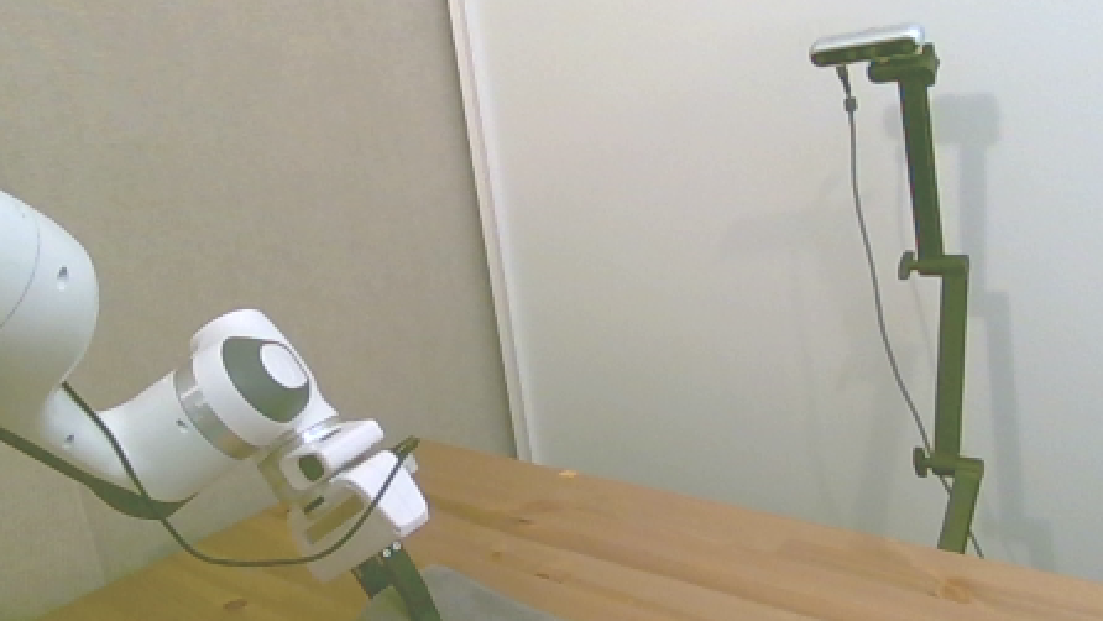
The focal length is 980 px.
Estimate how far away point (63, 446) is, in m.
0.71
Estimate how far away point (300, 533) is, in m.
0.94
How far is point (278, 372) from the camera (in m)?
0.81
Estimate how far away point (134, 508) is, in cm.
79.0
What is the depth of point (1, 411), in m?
0.64
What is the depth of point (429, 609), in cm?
87.1
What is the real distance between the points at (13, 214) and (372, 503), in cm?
36.1
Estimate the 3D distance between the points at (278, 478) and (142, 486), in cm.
12.0
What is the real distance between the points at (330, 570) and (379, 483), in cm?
16.0
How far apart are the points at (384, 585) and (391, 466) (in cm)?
14.3
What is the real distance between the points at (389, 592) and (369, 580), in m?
0.02
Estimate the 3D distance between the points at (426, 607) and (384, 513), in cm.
11.3
